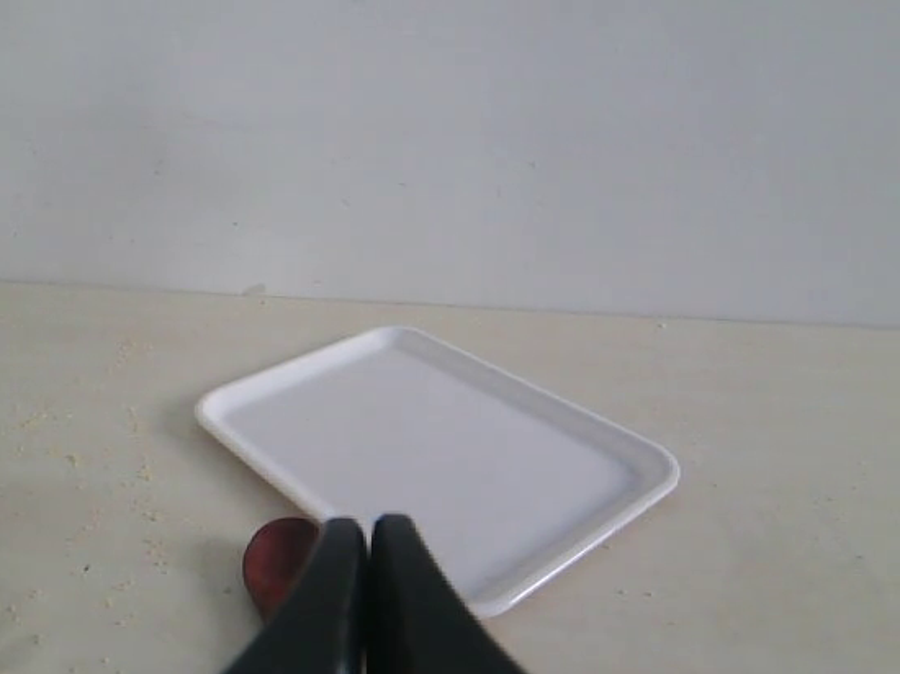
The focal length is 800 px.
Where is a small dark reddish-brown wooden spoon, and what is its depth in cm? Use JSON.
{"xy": [275, 555], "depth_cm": 39.1}
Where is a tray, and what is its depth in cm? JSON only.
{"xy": [388, 421], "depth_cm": 52.9}
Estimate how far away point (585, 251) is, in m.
0.65
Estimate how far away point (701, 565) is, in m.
0.41
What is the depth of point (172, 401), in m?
0.56
